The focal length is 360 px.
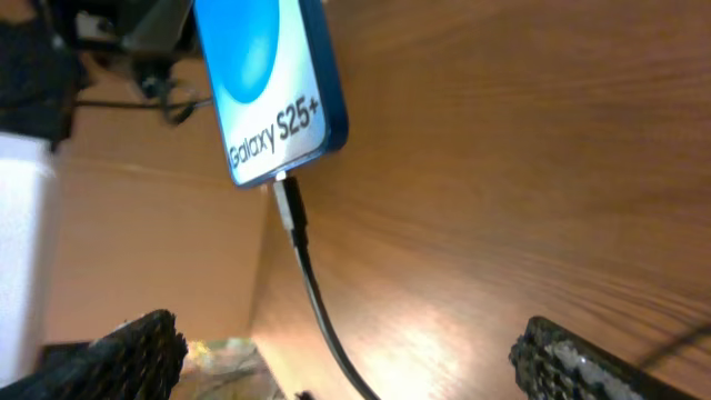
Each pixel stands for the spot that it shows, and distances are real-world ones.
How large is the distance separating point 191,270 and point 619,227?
84.6cm

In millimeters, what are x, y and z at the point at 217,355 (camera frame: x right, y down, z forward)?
(-936, 1084, 2483)

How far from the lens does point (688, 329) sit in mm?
224

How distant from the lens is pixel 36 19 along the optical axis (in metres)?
0.205

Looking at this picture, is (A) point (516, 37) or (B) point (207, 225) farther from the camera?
(B) point (207, 225)

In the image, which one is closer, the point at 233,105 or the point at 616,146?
the point at 233,105

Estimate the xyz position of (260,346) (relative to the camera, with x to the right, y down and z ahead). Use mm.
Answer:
(-218, 350, 853)

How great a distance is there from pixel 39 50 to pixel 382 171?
0.387m

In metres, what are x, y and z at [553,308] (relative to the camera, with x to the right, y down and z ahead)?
(0.165, 0.090, 0.293)

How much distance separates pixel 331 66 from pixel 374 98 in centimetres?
47.1

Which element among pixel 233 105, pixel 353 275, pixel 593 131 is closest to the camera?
pixel 233 105

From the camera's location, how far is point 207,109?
796 mm

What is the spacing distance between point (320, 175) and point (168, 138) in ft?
1.163

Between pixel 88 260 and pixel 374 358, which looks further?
pixel 88 260

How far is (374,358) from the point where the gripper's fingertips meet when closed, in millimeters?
429

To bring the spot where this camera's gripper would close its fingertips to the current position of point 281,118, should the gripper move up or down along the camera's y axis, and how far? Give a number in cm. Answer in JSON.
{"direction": "up", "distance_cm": 6.1}

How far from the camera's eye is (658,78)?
252 mm

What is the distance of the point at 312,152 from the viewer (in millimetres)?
109

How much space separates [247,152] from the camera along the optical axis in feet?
0.446

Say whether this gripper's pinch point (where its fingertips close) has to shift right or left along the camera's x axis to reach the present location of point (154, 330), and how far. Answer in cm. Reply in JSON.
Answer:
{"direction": "left", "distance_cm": 4.6}

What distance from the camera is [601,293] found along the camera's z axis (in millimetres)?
265

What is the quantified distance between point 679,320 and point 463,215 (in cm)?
19.0

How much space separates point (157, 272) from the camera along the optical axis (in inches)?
32.35

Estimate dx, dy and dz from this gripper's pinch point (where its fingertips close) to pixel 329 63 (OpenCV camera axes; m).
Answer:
(-0.006, -0.074, 0.010)

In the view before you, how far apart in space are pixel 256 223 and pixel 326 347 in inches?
16.28

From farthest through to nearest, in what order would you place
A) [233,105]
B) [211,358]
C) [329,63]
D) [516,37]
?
[211,358]
[516,37]
[233,105]
[329,63]

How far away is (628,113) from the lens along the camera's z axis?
0.869ft
